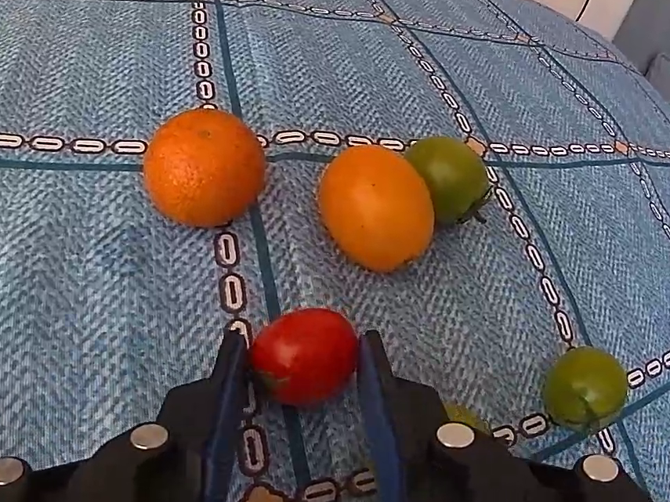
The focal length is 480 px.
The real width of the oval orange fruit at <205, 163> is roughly 38 millimeters.
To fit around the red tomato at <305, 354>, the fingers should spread 26 millimeters.
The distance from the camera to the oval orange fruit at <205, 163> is 138 millimeters.
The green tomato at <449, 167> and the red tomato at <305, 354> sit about 91 millimeters from each other.
